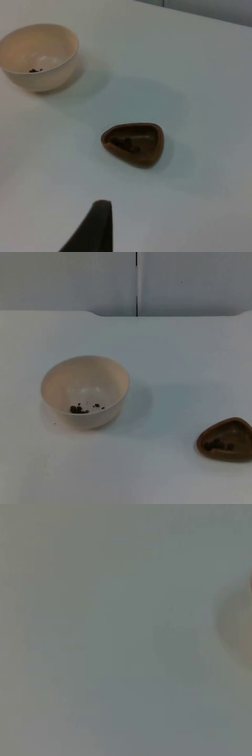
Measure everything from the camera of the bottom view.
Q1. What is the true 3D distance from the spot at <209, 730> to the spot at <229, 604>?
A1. Around 16.9 cm

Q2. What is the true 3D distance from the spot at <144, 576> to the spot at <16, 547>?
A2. Around 17.1 cm

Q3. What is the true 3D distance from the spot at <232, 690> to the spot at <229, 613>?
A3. Around 10.7 cm

